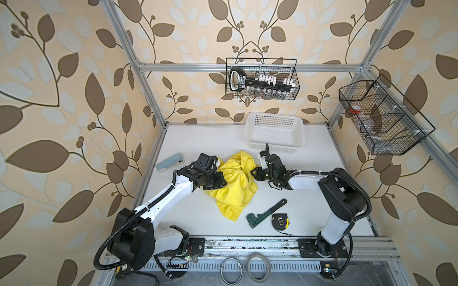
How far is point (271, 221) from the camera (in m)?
0.823
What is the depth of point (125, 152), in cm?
87.1
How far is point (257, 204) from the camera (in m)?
0.878
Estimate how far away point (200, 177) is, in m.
0.608
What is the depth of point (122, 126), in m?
0.839
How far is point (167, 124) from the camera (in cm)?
125.1
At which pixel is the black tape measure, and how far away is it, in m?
(277, 219), 0.803 m
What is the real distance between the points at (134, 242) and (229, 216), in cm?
49.3
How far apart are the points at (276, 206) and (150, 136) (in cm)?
83.1
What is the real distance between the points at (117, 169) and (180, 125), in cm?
49.8
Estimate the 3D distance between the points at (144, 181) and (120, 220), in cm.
64.1
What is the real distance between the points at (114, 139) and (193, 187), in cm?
48.2
